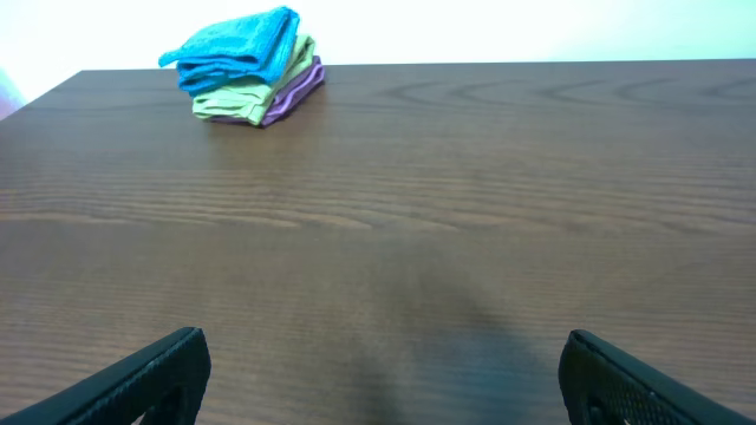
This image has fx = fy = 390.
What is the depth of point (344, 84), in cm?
54.1
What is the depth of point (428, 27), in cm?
57.0
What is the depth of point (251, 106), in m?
0.427
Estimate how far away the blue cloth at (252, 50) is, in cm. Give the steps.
Physical span ≈ 13.5 cm
Opposite edges: (177, 70), (293, 40)
Span in pixels = √((293 - 177)² + (70 - 40)²) = 120 px
Distance = focal length · physical span / span in pixels = 390 · 13.5 / 120 = 43.9 cm
